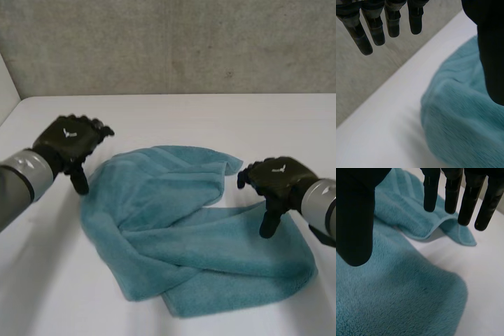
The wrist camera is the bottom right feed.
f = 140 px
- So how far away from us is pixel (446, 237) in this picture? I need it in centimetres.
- Depth: 37.9 centimetres.
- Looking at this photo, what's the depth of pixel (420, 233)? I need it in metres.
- 0.342 metres, roughly.
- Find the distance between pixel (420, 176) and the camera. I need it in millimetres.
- Somewhere near 614 millimetres.
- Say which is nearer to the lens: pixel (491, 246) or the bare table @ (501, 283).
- Going with the bare table @ (501, 283).
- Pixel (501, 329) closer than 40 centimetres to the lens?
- Yep
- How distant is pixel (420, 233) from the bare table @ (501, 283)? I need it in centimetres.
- Close to 23.9 centimetres.
